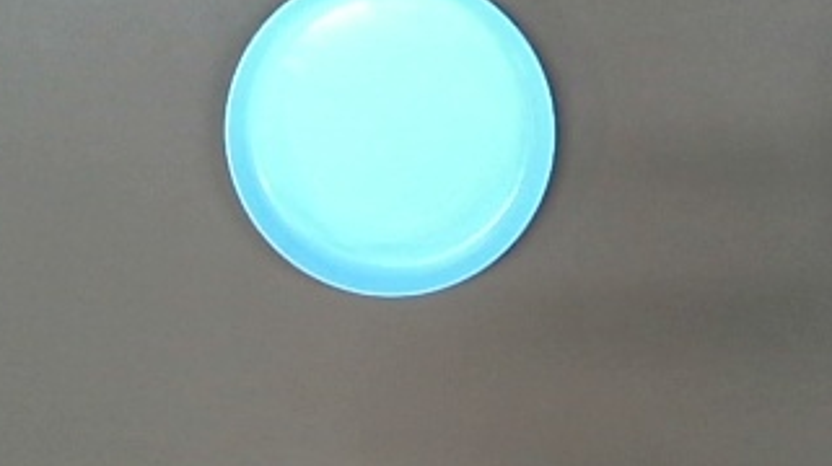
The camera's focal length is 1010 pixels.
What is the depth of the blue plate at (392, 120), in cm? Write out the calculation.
True span ≈ 18.5 cm
Edges: (226, 132), (553, 132)
Apparent span = 553 − 226 = 327 px
Distance = focal length × true span / apparent span = 1010 × 18.5 / 327 = 57.1 cm
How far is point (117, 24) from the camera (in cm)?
57.1
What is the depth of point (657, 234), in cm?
59.5
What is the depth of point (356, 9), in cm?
56.2
